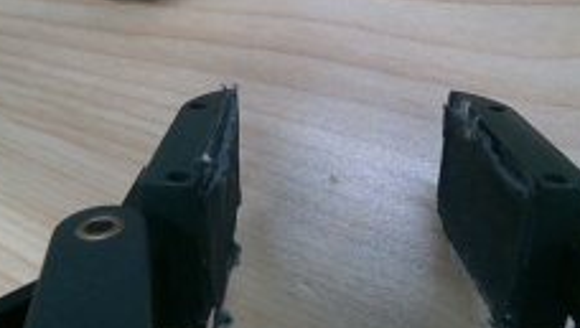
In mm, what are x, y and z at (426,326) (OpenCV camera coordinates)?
(25, 30, 106)

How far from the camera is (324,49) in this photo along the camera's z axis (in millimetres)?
136

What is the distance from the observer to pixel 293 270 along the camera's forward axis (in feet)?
0.371

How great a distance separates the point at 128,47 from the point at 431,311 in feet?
0.318

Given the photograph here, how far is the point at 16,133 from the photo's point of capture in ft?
0.443

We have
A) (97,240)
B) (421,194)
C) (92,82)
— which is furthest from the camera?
(92,82)

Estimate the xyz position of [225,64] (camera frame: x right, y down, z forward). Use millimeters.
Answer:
(-16, -25, 137)

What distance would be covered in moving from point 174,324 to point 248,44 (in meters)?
0.079

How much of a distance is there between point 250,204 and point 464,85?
0.056m

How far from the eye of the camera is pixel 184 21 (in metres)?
0.145

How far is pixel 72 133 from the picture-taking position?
0.133m

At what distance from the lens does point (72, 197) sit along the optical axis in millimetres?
126

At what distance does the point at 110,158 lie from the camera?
0.129 meters

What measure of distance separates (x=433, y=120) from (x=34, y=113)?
97 mm

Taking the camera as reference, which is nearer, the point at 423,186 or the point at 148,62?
the point at 423,186

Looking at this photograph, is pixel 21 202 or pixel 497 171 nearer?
pixel 497 171

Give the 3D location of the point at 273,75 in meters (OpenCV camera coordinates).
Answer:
(-0.004, -0.022, 0.134)

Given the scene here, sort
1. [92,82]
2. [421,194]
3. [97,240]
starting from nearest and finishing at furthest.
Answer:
1. [97,240]
2. [421,194]
3. [92,82]

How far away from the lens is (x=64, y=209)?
0.125 meters

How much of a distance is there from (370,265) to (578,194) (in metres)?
0.050

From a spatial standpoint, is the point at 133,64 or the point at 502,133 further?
the point at 133,64

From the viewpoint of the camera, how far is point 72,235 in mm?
68

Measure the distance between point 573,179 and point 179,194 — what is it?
0.165 ft
